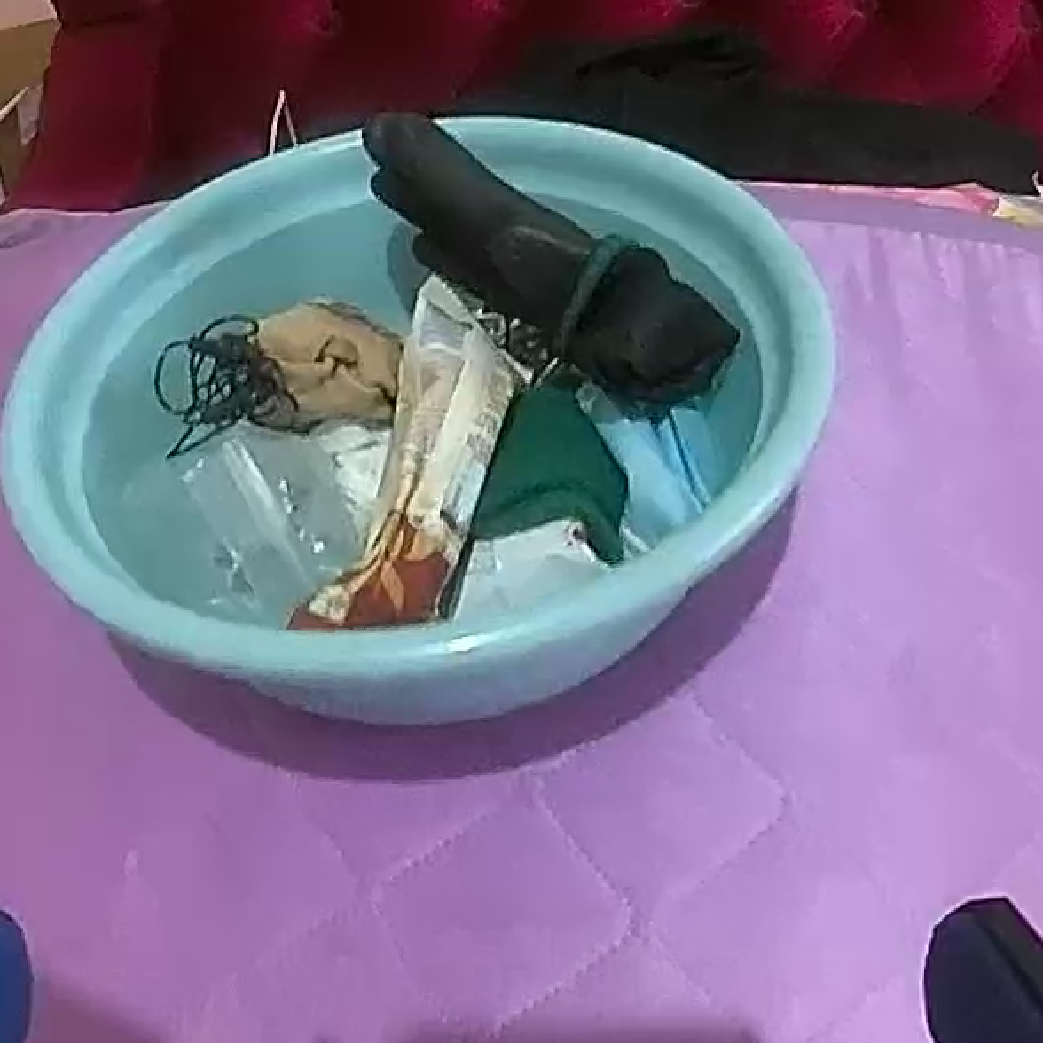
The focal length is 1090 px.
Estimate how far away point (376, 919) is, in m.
0.315
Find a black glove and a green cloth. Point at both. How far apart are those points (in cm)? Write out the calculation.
Black glove: pixel (609, 304), depth ≈ 34.4 cm
Green cloth: pixel (550, 472), depth ≈ 34.7 cm
Offset across the image ≈ 5.9 cm
Depth offset = 34.7 - 34.4 = 0.3 cm
Total distance = √(offset across the image² + depth offset²) = √(5.9² + 0.3²) = 5.9 cm
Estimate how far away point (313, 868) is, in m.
0.327
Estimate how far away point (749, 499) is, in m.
0.274
